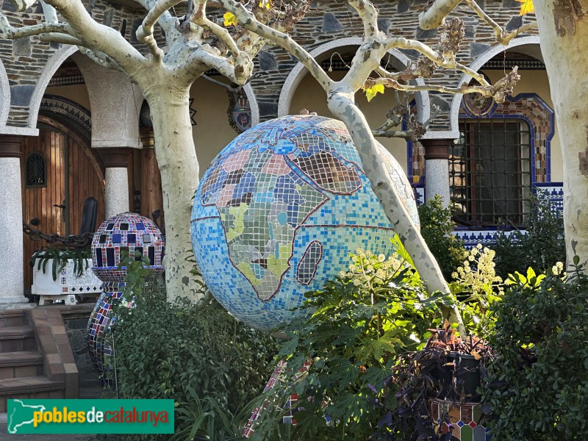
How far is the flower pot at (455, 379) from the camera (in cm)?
431.2
